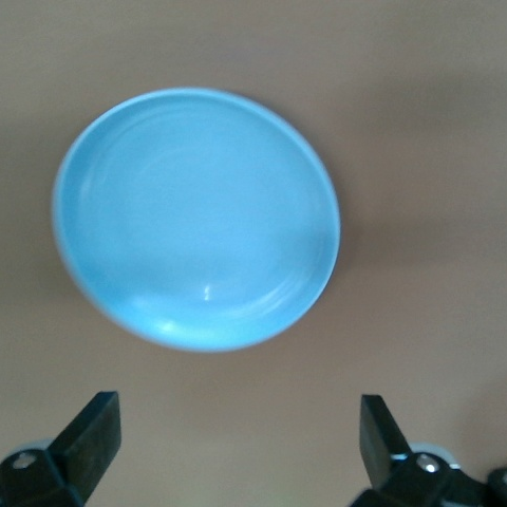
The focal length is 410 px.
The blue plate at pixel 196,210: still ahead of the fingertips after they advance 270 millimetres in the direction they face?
nope

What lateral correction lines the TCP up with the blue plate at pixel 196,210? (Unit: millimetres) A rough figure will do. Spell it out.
forty-two millimetres left

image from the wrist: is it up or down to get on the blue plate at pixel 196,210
up

